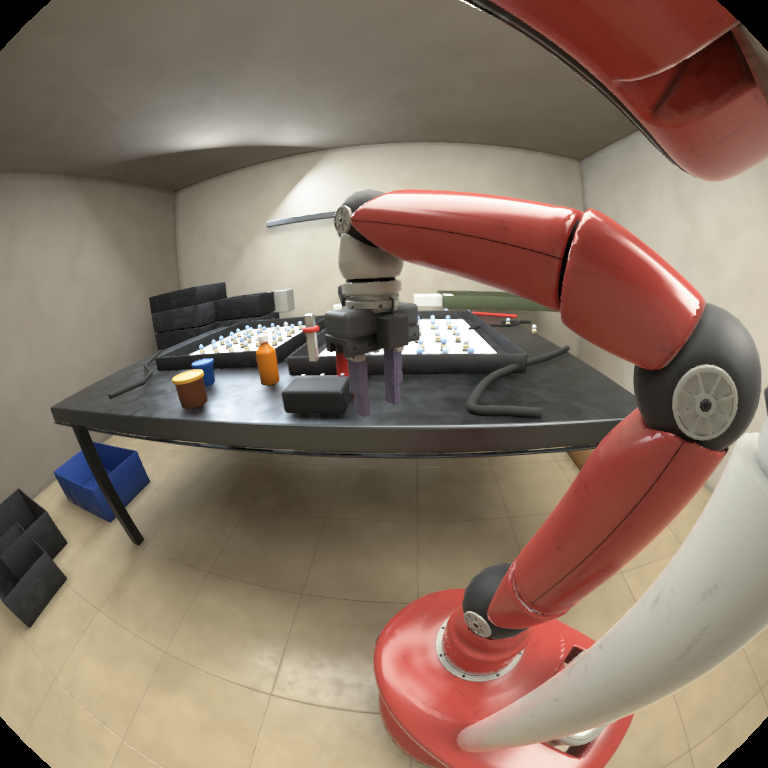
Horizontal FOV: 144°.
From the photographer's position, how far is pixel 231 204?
2424 millimetres

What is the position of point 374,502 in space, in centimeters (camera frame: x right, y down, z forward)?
(-4.4, 54.4, 133.5)

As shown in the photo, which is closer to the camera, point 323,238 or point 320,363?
point 320,363

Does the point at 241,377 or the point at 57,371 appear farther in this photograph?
the point at 57,371

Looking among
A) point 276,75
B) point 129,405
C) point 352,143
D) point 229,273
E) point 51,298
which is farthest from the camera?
point 229,273

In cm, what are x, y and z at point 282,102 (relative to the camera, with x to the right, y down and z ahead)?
(-64.5, -178.7, 128.2)

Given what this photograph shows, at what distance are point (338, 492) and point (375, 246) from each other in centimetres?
130.4

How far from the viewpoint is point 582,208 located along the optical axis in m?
2.164

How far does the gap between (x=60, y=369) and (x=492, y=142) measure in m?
3.961

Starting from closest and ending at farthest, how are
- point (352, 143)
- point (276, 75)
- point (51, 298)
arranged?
point (276, 75)
point (51, 298)
point (352, 143)

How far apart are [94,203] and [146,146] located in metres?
0.718

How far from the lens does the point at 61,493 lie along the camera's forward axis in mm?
1113

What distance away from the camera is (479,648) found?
0.308 meters

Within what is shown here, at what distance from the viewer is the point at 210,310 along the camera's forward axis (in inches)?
81.14

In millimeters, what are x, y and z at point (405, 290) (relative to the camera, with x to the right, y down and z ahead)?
(192, -834, 2643)

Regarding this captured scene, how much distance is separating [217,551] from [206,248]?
2.879 metres

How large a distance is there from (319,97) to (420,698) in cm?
256.1

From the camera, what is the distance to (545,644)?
14.22 inches

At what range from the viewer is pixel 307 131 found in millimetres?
1773

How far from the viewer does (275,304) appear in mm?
2346

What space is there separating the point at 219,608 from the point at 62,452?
1.905m

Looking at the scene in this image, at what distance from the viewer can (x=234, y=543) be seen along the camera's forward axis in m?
1.066

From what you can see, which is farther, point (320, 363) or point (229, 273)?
point (229, 273)
